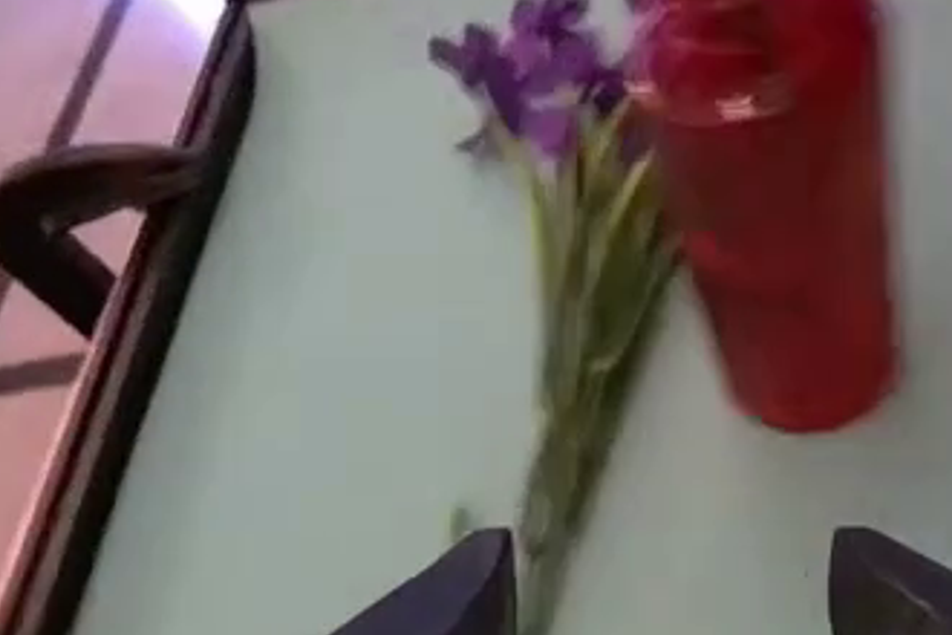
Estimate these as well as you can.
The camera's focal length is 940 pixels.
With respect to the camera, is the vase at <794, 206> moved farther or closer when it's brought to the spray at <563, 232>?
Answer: farther
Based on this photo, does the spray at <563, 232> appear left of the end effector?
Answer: yes
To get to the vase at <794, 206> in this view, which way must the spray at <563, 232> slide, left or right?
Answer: right
